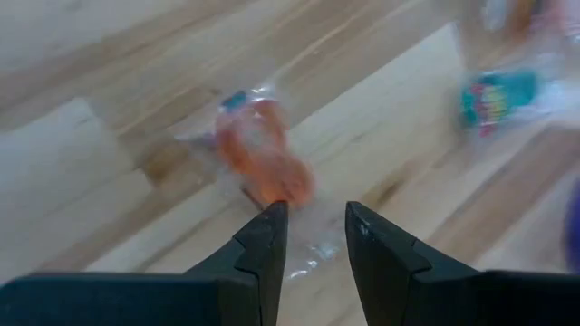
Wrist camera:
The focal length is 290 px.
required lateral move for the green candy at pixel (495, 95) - right
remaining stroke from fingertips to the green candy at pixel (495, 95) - 4 centimetres
